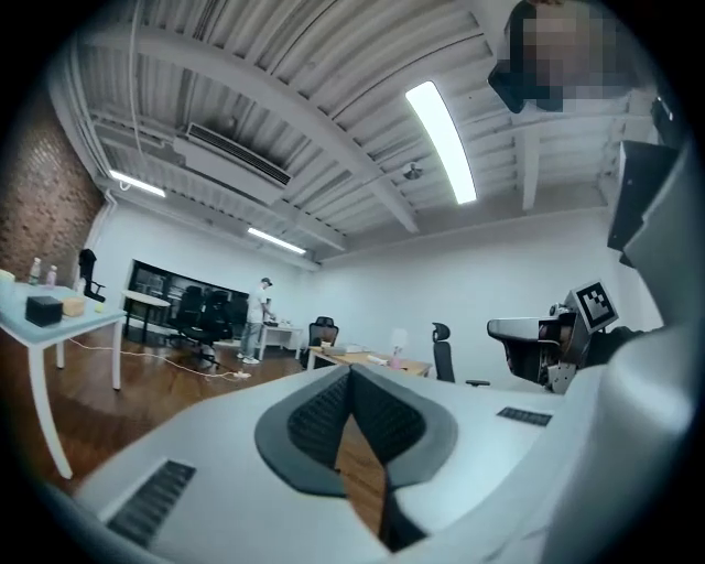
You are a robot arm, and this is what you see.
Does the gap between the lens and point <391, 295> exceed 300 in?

no

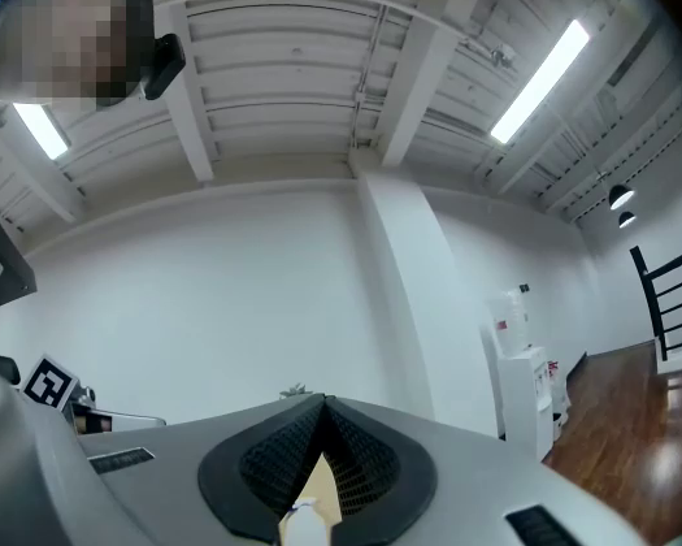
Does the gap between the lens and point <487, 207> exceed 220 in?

no

